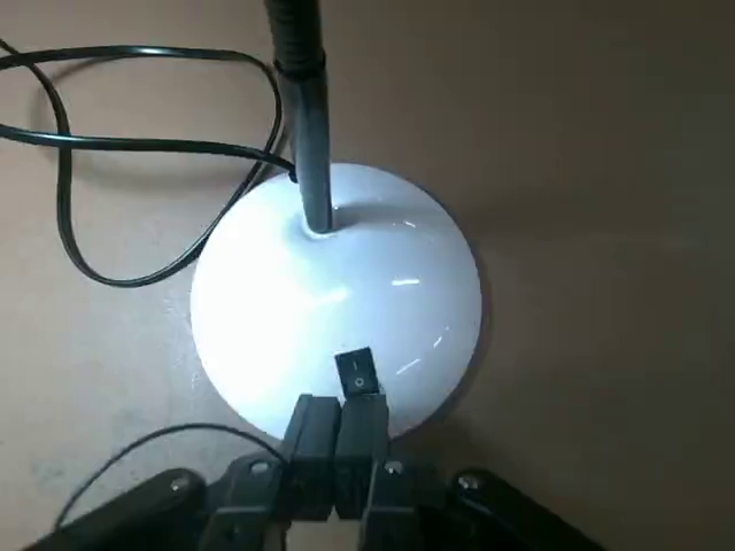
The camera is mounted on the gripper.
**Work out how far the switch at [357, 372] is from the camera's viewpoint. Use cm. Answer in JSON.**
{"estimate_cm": 18.5}

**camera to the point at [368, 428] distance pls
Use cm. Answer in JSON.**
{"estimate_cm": 12.4}

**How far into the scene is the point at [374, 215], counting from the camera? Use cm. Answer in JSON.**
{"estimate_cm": 21.8}

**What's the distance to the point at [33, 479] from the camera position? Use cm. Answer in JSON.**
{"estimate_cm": 19.8}

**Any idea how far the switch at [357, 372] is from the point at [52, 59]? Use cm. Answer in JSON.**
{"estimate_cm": 22.2}

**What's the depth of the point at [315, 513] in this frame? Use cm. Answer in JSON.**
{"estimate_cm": 11.3}

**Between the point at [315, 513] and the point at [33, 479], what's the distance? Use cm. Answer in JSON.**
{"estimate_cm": 16.4}

